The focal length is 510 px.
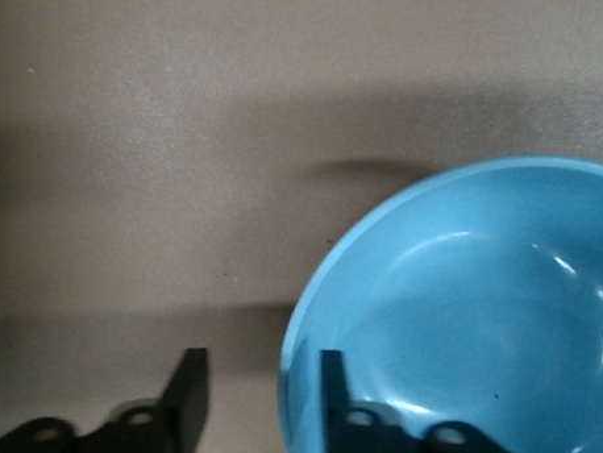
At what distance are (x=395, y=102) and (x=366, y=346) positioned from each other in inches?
3.30

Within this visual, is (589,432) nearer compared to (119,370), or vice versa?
(589,432)

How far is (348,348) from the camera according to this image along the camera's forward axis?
17.0 centimetres

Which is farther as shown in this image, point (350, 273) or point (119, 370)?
point (119, 370)

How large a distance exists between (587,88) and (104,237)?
17.8 cm

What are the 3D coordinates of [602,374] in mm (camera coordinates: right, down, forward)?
(101, 50, 173)

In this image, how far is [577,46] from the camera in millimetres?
172

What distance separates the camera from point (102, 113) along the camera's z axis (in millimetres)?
175

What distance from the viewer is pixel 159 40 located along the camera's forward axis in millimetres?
170

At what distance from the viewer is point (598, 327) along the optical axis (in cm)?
17.3

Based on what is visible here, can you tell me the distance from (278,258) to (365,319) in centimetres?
3.8

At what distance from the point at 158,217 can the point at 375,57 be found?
95 mm

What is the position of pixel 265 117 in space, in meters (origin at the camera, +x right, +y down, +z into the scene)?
(-0.013, -0.038, 0.176)

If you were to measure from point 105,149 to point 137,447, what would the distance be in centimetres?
10.7

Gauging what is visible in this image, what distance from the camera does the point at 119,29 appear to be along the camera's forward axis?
0.556 ft

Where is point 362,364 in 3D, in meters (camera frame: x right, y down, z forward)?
(0.020, 0.046, 0.173)

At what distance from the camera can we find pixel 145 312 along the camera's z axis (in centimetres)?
18.9

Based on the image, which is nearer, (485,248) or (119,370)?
(485,248)

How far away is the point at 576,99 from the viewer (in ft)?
0.575

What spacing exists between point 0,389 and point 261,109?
145 mm

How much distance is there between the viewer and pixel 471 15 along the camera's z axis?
0.170m
